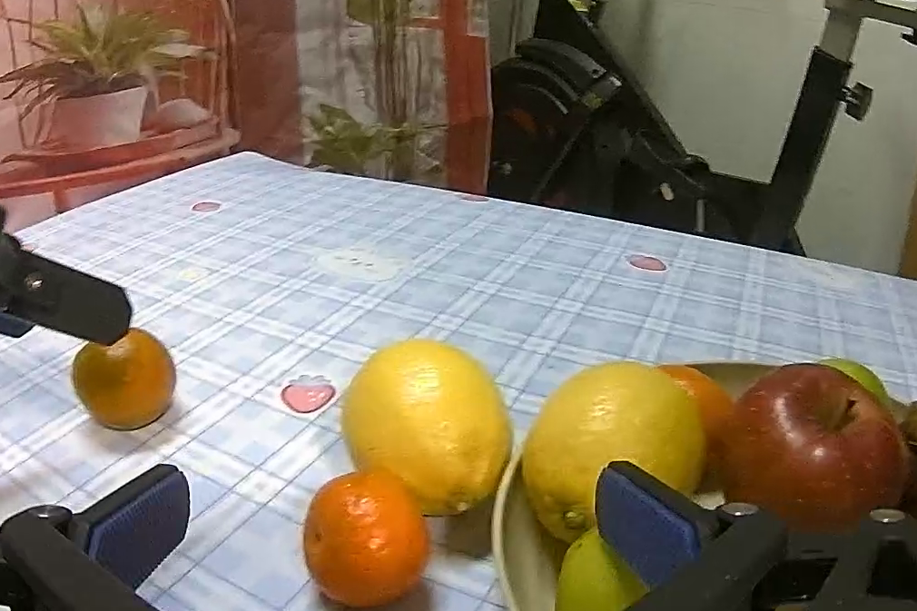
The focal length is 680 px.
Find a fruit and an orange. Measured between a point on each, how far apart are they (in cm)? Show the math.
Fruit: at (427, 417), depth ≈ 20.4 cm
Orange: at (366, 536), depth ≈ 17.2 cm
Offset across the image ≈ 3.2 cm
Depth offset = 20.4 − 17.2 = 3.2 cm
Straight-line distance = √(offset across the image² + depth offset²) = √(3.2² + 3.2²) = 4.5 cm
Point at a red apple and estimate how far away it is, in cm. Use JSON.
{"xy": [810, 445], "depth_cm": 15.1}
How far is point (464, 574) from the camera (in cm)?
19.9
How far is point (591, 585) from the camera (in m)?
0.142
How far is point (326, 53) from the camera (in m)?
1.050
